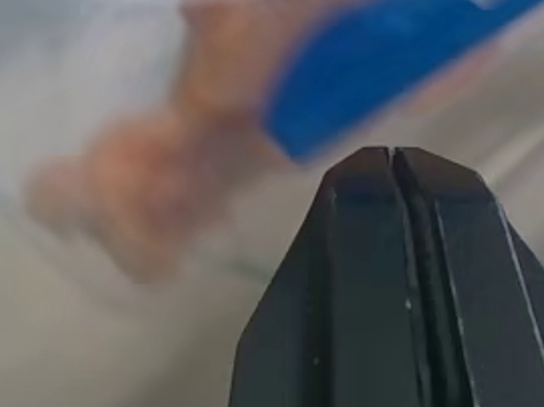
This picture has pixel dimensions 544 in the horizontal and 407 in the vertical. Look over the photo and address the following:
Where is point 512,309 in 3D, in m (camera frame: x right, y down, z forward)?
(0.020, 0.009, 0.065)

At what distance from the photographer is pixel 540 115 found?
18.9 centimetres

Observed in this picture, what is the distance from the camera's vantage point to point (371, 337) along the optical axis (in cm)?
6.3

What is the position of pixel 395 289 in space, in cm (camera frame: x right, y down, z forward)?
(1.0, 0.7, 6.6)

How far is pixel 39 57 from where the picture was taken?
0.420ft

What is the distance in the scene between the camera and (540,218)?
16.7 cm

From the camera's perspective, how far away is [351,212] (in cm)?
7.4

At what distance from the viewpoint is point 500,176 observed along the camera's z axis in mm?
174

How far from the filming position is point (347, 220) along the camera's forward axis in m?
0.073

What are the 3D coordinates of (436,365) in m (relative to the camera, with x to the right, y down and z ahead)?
(0.013, 0.013, 0.062)

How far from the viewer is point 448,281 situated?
0.220 ft

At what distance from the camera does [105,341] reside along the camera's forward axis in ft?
0.439
